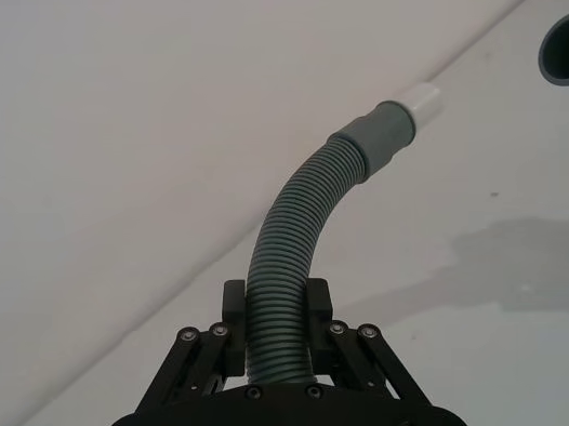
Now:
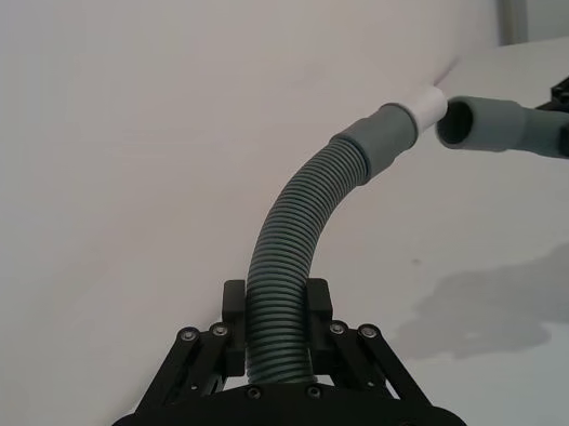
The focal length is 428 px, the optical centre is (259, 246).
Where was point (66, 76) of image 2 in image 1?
out of view
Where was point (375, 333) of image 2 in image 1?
on the gripper
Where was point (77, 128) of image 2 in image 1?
out of view
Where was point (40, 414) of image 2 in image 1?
[48, 316]
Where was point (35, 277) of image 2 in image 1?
[47, 150]
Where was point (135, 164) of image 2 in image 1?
[180, 22]
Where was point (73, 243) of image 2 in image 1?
[95, 114]
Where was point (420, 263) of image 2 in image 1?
[504, 194]
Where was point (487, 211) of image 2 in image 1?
out of view
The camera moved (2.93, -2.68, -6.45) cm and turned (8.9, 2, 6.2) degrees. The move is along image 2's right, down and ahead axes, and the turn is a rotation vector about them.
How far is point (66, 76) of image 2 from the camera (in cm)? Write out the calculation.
In image 1: out of view, so can't triangulate
Depth by eye: about 31.0 cm
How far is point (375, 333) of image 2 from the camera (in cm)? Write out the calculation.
In image 1: it moves with the camera, so can't triangulate
Depth by eye: about 13.9 cm
